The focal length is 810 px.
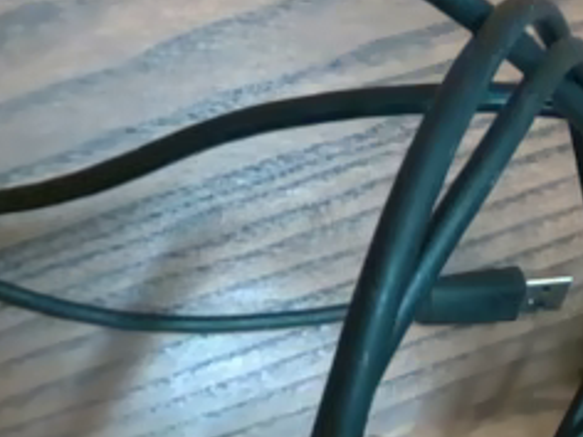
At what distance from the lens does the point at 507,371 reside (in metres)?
0.209

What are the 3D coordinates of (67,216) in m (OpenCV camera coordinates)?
(-0.052, 0.000, 0.189)

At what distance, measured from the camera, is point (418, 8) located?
0.223 meters

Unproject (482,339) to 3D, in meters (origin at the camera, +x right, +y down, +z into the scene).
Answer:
(0.050, 0.032, 0.209)

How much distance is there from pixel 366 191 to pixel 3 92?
91 millimetres

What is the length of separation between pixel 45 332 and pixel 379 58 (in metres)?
0.110

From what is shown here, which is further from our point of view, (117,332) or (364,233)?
(364,233)

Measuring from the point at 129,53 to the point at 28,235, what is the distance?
0.167 ft

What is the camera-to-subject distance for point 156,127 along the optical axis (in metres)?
0.198

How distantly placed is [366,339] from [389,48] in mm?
157

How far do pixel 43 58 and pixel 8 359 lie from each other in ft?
0.234

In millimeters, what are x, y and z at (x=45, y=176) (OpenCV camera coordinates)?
(-57, -9, 189)

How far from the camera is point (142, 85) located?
19.9 cm

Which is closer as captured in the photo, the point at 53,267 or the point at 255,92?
the point at 53,267

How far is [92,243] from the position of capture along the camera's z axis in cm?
18.9

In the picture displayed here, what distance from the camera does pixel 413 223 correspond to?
75 millimetres

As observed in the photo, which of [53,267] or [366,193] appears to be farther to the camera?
[366,193]

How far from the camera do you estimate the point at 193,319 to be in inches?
7.50

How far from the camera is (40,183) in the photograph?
0.617 ft

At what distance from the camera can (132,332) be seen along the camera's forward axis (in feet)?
0.614

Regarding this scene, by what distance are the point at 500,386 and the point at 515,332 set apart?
0.050 feet
